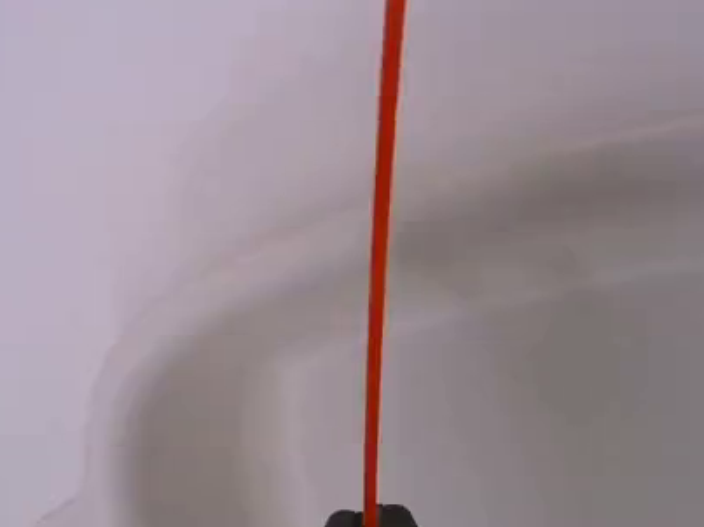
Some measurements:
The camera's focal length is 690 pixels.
Which one is closer up, the spot at <479, 187> or the spot at <163, 281>?
[a] the spot at <479, 187> [b] the spot at <163, 281>
Answer: a
I need to know which is nearer the camera, the spot at <456, 388> or the spot at <23, 332>.
[a] the spot at <23, 332> [b] the spot at <456, 388>
Answer: b
Does the spot at <582, 222> appear closer to the camera than the spot at <310, 170> in this picture?
[a] Yes [b] No
Answer: a
How far is the spot at <563, 133> from where the picture was taken?
[a] 45.3 centimetres [b] 26.1 centimetres [c] 8.7 centimetres [d] 15.1 centimetres
Answer: d
